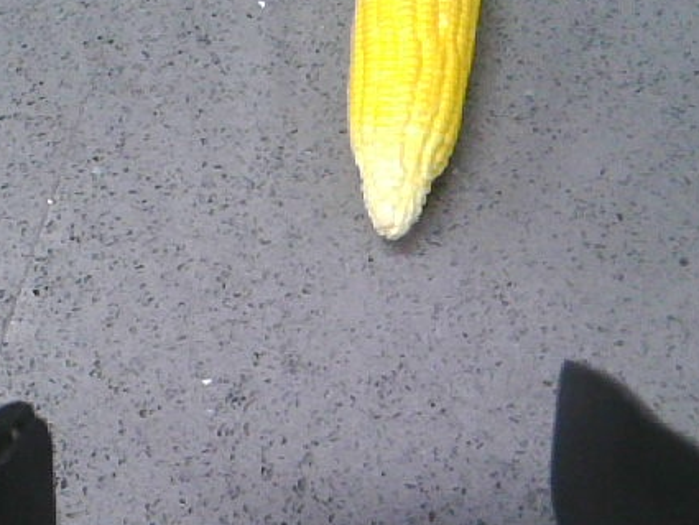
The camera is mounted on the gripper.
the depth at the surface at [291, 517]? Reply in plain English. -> The surface at [291, 517] is at a depth of 25.3 centimeters.
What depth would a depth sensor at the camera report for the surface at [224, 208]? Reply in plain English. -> From where the picture was taken, the surface at [224, 208] is about 30.7 centimeters away.
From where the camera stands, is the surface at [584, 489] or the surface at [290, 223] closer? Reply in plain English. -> Between the surface at [584, 489] and the surface at [290, 223], the one that comes first in depth is the surface at [584, 489].
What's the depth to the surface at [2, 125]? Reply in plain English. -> Along the camera's viewing axis, the surface at [2, 125] is 31.9 centimeters out.
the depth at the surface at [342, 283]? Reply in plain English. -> From the viewpoint of this photo, the surface at [342, 283] is 29.4 centimeters away.
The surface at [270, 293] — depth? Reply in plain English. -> The surface at [270, 293] sits 29.0 centimeters from the camera.
